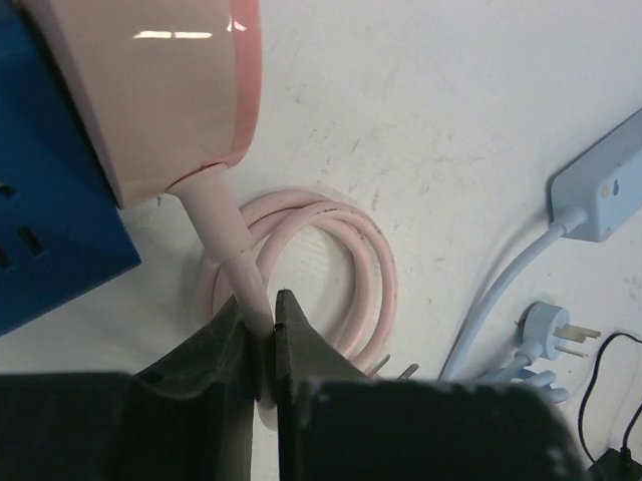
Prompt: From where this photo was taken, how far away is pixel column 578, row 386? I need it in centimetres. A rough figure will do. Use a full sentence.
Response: In this image, the depth of pixel column 578, row 386 is roughly 38 cm.

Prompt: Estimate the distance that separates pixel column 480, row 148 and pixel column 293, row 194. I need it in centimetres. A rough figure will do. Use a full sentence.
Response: The vector from pixel column 480, row 148 to pixel column 293, row 194 has a length of 12 cm.

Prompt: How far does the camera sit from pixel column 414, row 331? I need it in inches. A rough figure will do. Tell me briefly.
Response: Pixel column 414, row 331 sits 10 in from the camera.

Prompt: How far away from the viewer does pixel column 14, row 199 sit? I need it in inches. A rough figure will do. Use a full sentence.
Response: Along the camera's viewing axis, pixel column 14, row 199 is 3 in out.

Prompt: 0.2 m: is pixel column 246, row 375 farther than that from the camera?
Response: no

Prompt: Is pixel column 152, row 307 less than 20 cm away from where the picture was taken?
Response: yes

